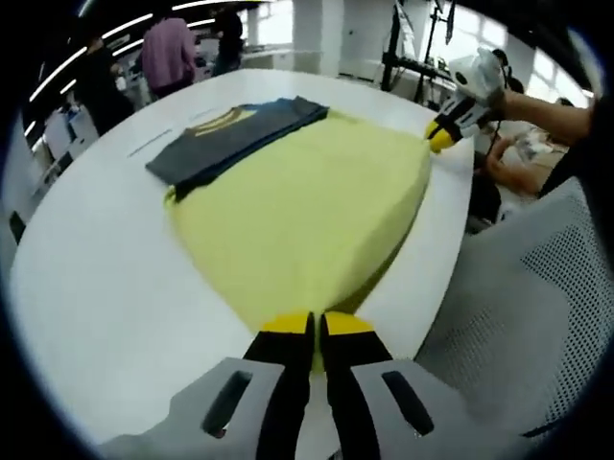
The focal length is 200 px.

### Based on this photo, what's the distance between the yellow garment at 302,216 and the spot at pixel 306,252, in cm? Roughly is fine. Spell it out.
Four centimetres.

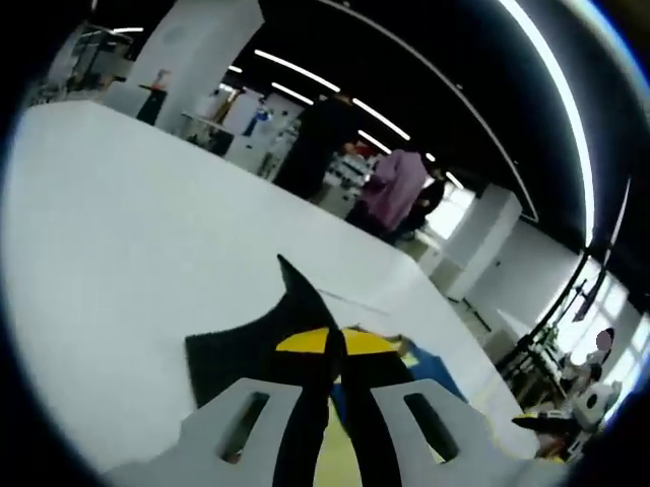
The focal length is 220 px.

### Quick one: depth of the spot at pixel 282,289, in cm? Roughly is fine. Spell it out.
Thirty-six centimetres.

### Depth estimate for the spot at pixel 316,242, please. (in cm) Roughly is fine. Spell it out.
Sixty-one centimetres.

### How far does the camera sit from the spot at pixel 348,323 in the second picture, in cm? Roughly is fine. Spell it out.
Thirty-seven centimetres.

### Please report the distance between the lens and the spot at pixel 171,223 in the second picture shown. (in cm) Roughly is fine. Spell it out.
Thirty centimetres.

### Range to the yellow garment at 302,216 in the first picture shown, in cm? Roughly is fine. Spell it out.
Nineteen centimetres.

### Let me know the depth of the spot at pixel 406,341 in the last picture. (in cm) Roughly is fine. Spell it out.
Thirty-nine centimetres.

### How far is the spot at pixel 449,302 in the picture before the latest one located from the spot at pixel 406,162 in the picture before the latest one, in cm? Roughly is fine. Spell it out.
Twenty centimetres.

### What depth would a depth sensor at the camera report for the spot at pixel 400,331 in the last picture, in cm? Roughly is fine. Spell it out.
Forty-four centimetres.

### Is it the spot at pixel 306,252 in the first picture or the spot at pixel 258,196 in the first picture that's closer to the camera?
The spot at pixel 306,252 in the first picture.

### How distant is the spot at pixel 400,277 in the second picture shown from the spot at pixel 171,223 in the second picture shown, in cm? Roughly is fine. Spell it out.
Seventy-three centimetres.

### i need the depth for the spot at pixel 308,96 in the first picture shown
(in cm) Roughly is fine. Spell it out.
Forty-five centimetres.

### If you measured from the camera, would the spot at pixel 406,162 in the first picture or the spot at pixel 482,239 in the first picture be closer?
The spot at pixel 482,239 in the first picture.

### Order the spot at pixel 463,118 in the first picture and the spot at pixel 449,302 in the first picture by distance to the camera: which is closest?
The spot at pixel 449,302 in the first picture.

